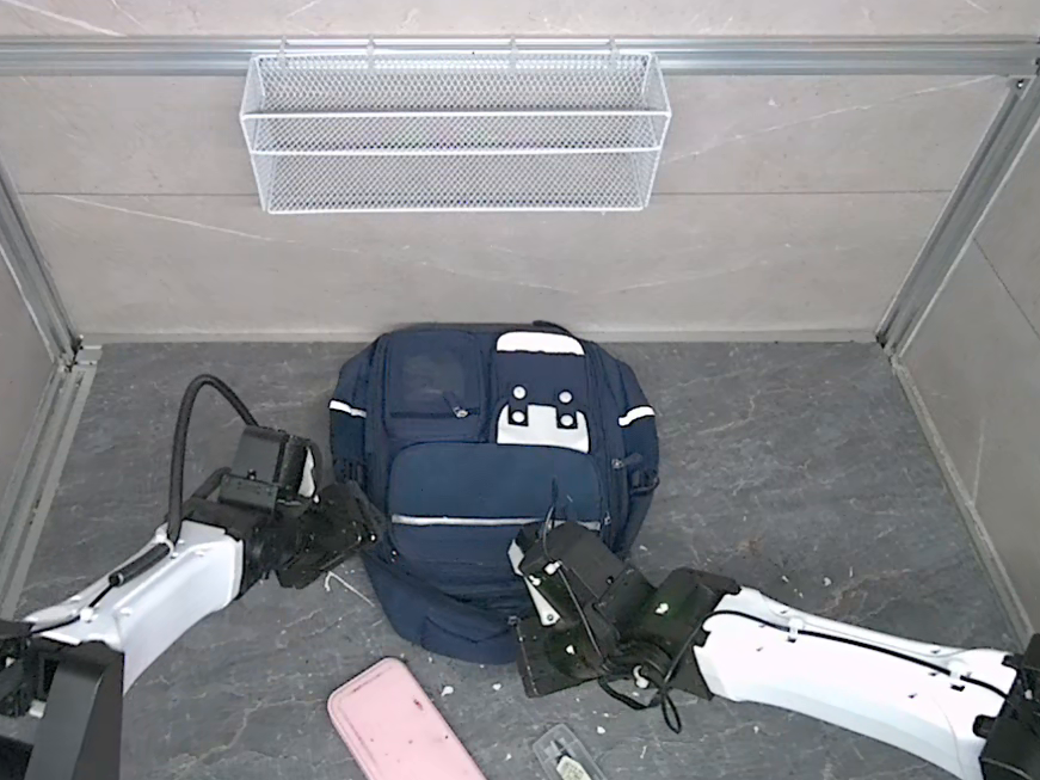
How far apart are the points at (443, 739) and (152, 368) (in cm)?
66.5
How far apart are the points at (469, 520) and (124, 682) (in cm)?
52.2
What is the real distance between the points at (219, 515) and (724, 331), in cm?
86.1
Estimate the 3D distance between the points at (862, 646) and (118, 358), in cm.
101.7
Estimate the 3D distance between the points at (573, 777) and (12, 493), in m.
0.786
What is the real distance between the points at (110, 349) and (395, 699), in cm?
68.0
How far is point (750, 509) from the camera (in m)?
1.058
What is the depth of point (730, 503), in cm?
106.3
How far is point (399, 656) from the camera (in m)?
0.930
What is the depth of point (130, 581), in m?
0.550
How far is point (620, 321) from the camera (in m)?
1.254
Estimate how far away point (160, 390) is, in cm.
117.5
